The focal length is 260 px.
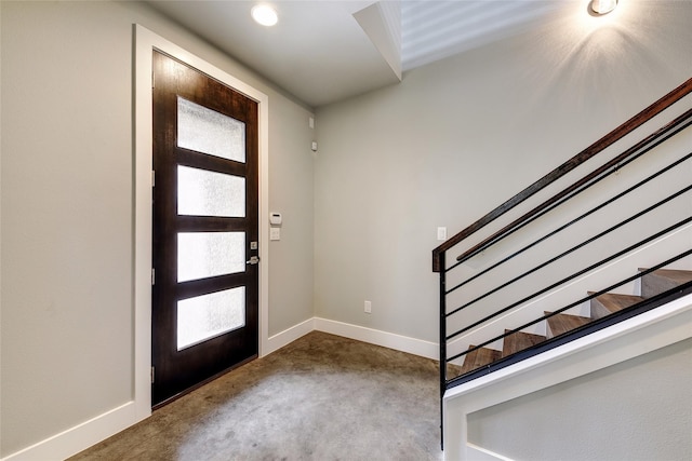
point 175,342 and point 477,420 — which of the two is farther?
point 175,342

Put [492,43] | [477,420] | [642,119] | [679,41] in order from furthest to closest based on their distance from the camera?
[492,43], [679,41], [477,420], [642,119]

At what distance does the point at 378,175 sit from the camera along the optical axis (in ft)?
8.82

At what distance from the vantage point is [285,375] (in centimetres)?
216

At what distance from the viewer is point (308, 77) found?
2475mm

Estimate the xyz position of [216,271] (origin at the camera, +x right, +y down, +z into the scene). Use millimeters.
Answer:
(-1056, 336, 2115)

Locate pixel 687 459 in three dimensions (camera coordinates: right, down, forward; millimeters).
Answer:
(1185, 796, 899)

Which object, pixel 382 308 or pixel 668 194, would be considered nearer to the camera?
pixel 668 194

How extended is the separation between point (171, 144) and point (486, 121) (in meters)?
2.44

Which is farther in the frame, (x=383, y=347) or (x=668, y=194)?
(x=383, y=347)

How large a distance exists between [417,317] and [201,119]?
254 cm

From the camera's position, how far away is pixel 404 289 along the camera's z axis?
256 cm

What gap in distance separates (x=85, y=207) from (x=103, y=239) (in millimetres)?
193

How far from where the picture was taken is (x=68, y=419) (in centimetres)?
139

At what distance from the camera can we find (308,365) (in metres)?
2.31

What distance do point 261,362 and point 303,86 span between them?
271 cm

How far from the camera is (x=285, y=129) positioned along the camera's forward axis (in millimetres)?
2729

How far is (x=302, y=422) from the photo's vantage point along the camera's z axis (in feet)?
5.35

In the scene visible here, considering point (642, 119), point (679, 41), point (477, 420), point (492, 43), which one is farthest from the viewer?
point (492, 43)

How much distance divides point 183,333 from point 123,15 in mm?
2099

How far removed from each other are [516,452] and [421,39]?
303 centimetres

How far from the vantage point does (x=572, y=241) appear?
188 centimetres

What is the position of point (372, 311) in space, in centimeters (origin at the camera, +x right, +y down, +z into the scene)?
(28, 86, 274)
